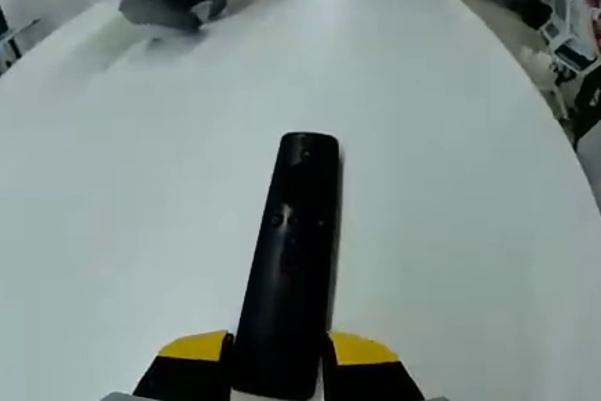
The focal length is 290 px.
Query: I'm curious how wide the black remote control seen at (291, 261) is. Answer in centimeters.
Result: Probably around 3.8 centimeters.
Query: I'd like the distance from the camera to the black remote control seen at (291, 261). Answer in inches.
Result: Somewhere near 4.8 inches.
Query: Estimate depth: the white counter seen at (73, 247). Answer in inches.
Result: I'd say 6.1 inches.
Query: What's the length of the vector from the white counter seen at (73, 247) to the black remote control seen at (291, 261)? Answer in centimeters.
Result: roughly 14.6 centimeters
